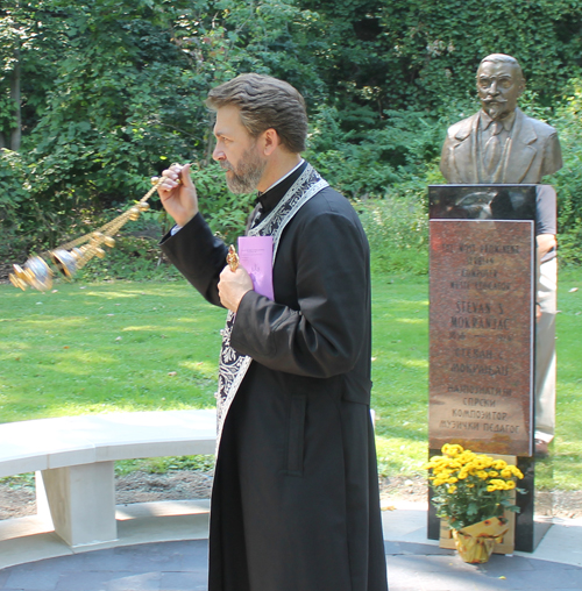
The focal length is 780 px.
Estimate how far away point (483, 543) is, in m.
3.484
